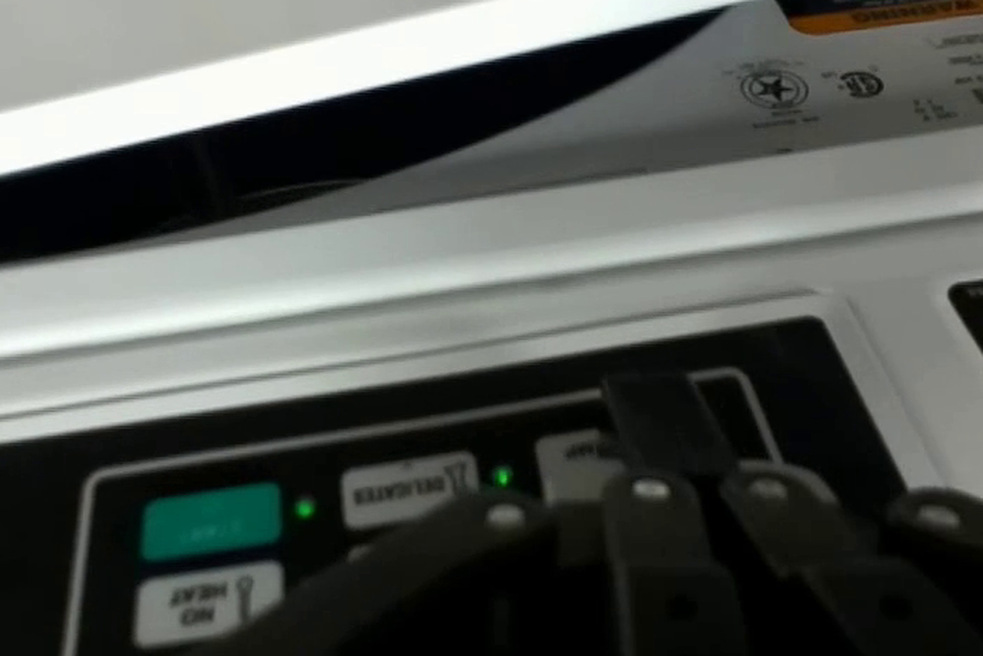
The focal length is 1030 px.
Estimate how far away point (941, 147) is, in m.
0.229
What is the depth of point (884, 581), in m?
0.101
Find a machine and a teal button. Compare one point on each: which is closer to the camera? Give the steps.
Machine: pixel (158, 171), depth: about 25.6 cm
Teal button: pixel (215, 521), depth: about 17.9 cm
Depths: 17.9 < 25.6
Closer: teal button
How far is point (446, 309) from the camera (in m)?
0.210
